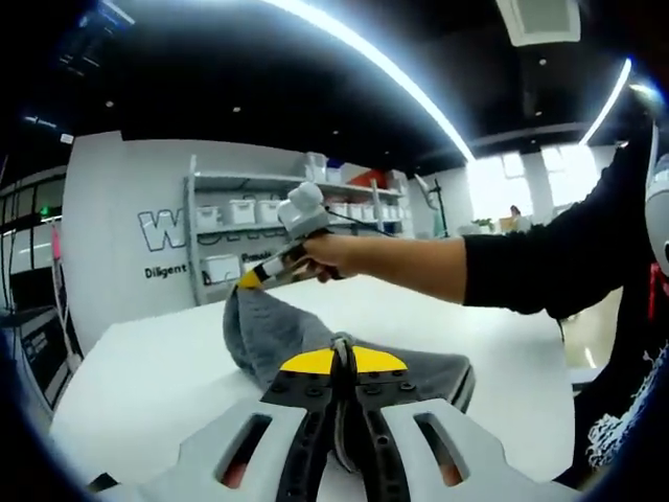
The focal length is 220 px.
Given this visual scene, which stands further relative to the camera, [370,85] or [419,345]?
[370,85]

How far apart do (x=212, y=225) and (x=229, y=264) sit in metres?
0.467

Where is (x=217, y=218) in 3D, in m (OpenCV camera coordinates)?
(-1.321, -0.358, 2.167)

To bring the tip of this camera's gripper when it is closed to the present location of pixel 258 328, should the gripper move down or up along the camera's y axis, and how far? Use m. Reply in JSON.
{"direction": "down", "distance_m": 0.057}

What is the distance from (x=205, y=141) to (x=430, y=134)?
389.0 centimetres

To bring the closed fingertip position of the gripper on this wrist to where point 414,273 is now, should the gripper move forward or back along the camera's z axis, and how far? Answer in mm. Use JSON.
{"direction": "forward", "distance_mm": 166}

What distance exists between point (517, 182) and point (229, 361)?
637.0 cm

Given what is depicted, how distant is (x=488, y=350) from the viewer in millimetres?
261

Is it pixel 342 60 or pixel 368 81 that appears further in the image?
pixel 368 81

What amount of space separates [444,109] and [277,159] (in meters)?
2.959

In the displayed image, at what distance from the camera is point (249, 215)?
7.071 ft

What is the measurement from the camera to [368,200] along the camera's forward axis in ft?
14.598

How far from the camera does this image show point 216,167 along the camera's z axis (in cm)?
250.6

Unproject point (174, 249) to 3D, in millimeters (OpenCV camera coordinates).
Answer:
(-1894, -15, 2051)

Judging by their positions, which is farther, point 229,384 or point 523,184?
point 523,184

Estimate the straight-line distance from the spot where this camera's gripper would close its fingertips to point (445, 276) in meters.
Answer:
0.208

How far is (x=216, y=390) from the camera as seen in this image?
0.254 m

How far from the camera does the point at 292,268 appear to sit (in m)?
0.337

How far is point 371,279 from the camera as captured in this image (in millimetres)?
1041

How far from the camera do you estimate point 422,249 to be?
293 mm

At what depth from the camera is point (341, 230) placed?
4.120m

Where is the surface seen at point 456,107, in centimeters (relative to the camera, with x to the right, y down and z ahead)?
(200.0, -243.0, 278.4)

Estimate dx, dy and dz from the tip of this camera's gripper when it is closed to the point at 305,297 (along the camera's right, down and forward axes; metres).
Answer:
(-0.127, 0.136, 0.743)

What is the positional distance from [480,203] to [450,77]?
3.728 m

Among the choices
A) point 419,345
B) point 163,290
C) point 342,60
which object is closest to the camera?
point 419,345

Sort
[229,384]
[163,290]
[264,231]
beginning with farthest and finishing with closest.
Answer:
[264,231], [163,290], [229,384]

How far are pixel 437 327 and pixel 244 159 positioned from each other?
3.244m
